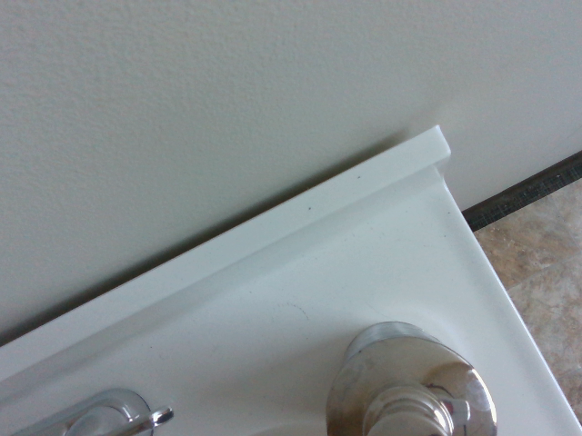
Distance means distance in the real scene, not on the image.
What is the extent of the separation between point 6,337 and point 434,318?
0.301 m

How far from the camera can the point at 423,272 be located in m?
0.394

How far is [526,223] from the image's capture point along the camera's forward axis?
4.702ft

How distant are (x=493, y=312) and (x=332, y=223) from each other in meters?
0.127

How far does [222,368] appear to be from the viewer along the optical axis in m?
0.400

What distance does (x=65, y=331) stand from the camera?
36.3 cm

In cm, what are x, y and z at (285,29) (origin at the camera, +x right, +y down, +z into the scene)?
(-0.3, -6.6, 20.0)

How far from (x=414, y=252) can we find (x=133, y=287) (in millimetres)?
195

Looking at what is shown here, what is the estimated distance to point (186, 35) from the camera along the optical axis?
0.597 ft

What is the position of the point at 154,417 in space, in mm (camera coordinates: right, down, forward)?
(-82, 122, 331)

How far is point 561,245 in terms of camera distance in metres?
1.426

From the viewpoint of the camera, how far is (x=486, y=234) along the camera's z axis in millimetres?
1438

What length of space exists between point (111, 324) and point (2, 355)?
0.233ft

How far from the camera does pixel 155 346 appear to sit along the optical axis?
0.405m

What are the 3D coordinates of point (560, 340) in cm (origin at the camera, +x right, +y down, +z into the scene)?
(67.5, 32.1, 140.1)

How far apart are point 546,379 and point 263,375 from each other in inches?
7.62

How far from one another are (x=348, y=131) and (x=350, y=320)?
14.9 cm

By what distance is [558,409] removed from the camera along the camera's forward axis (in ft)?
1.222
